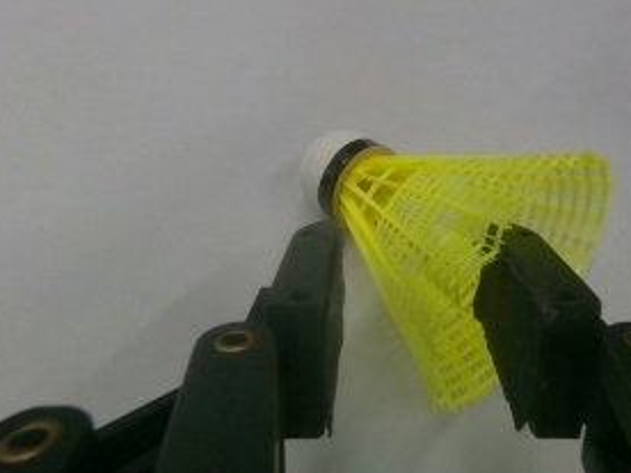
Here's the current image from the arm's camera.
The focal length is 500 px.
If I'm looking through this camera, how far away is the spot at [426, 471]?
A) 221 mm
B) 114 mm

B)

Tell me the distance between the camera and the yellow shuttlecock at [451, 241].
A) 72 mm
B) 157 mm
C) 106 mm
D) 49 mm

C)

Camera-to-spot at [206, 211] range?
A) 77 mm
B) 38 mm
C) 156 mm
D) 316 mm

C)

As seen in the photo, which lies farther from the camera: the spot at [574, 305] or the spot at [419, 195]?
A) the spot at [419, 195]
B) the spot at [574, 305]

A)

What is the distance between the camera and the spot at [373, 339]?
A) 133 mm
B) 248 mm

A)

does the camera sit more than 100 mm from the spot at [577, 87]
A) Yes
B) No

A)

